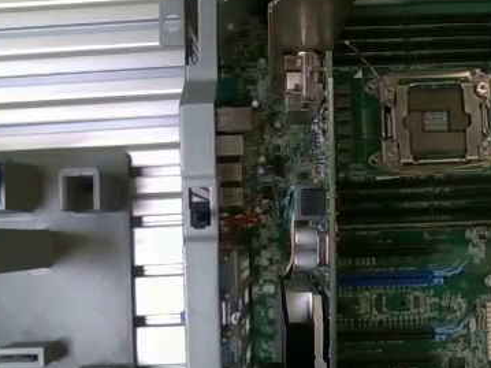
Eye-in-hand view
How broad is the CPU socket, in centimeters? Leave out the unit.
8.0
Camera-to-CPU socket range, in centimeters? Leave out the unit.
40.2
